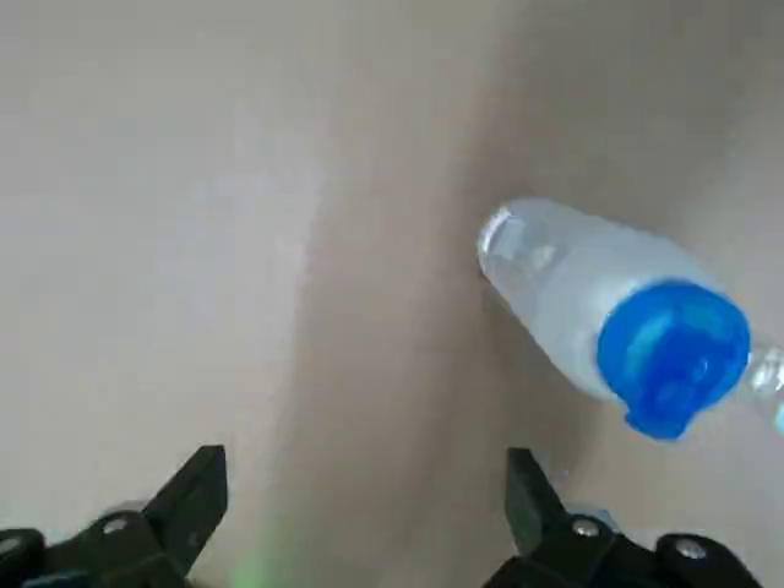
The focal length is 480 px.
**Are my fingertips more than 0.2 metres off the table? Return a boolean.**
true

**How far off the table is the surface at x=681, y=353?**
approximately 0.258 metres

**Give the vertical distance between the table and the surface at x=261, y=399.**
approximately 0.000 metres

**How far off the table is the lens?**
approximately 0.433 metres

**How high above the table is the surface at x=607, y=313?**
approximately 0.229 metres

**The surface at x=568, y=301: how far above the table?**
approximately 0.199 metres

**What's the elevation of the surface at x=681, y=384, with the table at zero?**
approximately 0.262 metres

